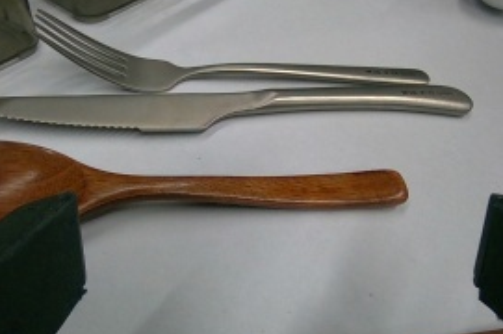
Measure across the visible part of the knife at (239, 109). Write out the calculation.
Real size: about 21.0 cm
Opposite edges: (3, 116), (470, 103)
Apparent size = sqrt((470 - 3)^2 + (116 - 103)^2) = 467 px
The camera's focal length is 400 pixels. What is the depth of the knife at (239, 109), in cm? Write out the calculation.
Distance from the camera = focal length * real size / apparent size = 400 * 21.0 / 467 = 18.0 cm
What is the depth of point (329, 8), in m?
0.251
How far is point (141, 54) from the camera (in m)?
0.195
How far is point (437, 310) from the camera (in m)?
0.132
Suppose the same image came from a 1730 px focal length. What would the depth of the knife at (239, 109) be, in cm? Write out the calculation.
Distance from the camera = focal length * real size / apparent size = 1730 * 21.0 / 467 = 77.8 cm
